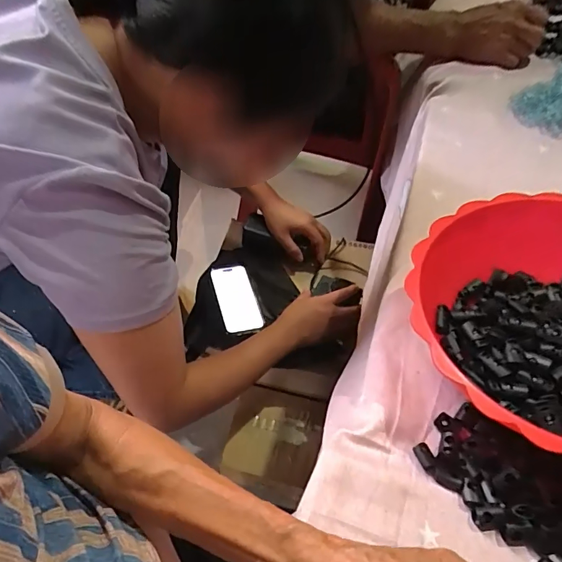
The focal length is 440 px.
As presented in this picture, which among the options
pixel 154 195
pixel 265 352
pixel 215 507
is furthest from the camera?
pixel 265 352

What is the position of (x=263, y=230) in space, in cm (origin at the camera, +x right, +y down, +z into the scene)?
(-4.0, -9.0, 85.9)

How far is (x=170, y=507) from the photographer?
0.29 meters

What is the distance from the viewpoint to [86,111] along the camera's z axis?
420 mm

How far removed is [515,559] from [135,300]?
0.39 metres

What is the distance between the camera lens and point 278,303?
34.81 inches

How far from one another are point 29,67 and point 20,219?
0.451ft

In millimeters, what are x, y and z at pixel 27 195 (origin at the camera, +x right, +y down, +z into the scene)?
(-241, -79, 404)

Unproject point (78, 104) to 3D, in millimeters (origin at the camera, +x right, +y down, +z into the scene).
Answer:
(-191, -162, 417)

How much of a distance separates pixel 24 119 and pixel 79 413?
27.3cm

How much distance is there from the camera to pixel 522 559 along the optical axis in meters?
0.31

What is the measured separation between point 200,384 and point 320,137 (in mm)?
524

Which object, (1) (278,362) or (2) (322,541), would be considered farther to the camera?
(1) (278,362)

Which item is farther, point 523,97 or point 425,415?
point 523,97

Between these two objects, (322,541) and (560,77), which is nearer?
(322,541)

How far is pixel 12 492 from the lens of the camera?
0.21 meters

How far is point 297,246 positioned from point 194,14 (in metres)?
0.45

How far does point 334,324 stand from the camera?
73.6 cm

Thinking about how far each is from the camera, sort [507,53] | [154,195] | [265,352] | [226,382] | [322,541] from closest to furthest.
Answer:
[322,541], [154,195], [226,382], [265,352], [507,53]

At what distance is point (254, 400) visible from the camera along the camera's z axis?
0.78 meters

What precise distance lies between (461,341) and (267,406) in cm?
44.5

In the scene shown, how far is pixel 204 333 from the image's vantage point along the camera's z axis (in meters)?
0.76

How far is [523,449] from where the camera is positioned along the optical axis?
0.35m
